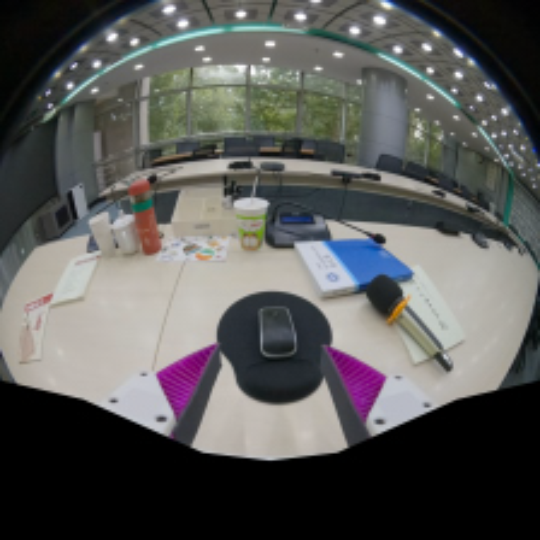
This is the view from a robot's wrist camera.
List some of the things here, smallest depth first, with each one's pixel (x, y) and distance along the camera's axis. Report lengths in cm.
- black mouse pad: [295, 379]; 29.2 cm
- black microphone: [384, 292]; 38.4 cm
- white paper sheet: [427, 302]; 42.3 cm
- red bottle: [141, 191]; 46.0 cm
- white bottle: [124, 227]; 49.8 cm
- blue white book: [341, 266]; 50.8 cm
- green paper cup: [249, 213]; 50.8 cm
- sticker sheet: [203, 249]; 59.7 cm
- beige cardboard box: [196, 210]; 66.3 cm

